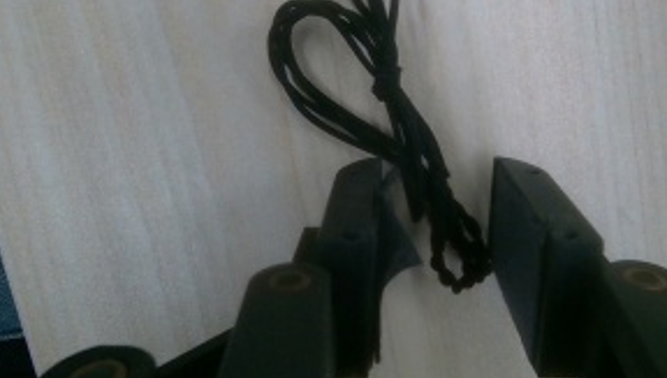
Q1. What distance separates the desk at pixel (654, 61) from the camera? (Unit: centimeters)
It may not be in the frame, in which case answer "none".
A1. 10.7 cm.

Q2. How far from the spot at pixel (121, 126) is the spot at pixel (269, 302)? (Unit: centimeters)
A2. 7.7 cm.

Q3. In this picture, how far from the camera is the spot at pixel (174, 270)? (Unit: centimeters)
A3. 13.1 cm.

